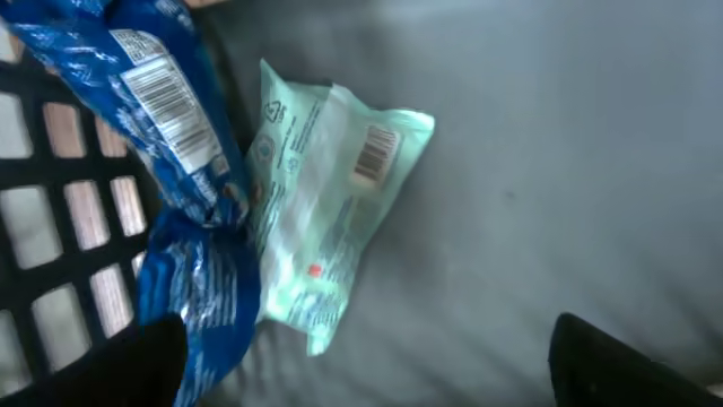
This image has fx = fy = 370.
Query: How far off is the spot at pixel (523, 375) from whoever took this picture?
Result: 20.3 centimeters
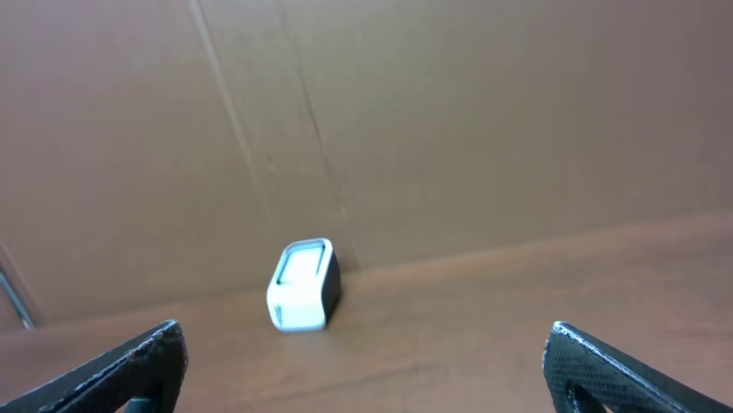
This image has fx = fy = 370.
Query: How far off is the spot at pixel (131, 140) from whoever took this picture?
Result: 69.0 centimeters
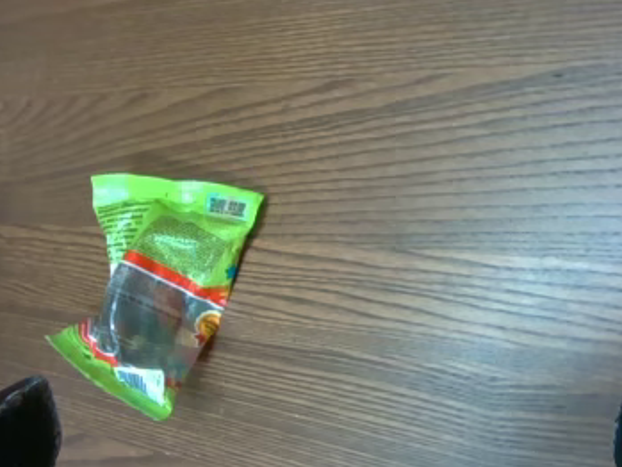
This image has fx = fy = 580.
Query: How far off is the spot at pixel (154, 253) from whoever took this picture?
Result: 41.6 centimeters
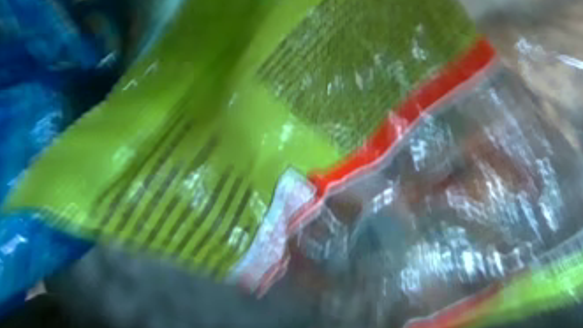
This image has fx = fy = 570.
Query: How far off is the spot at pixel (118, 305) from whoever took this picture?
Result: 27.0 centimeters
